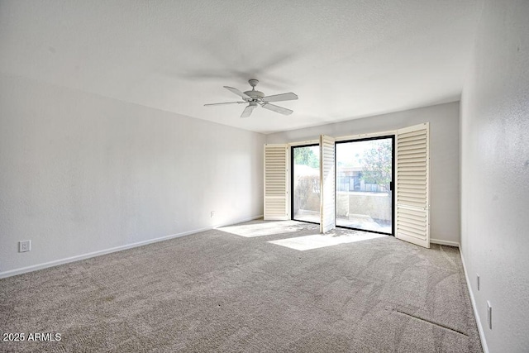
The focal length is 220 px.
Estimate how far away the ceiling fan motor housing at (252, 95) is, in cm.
282.2
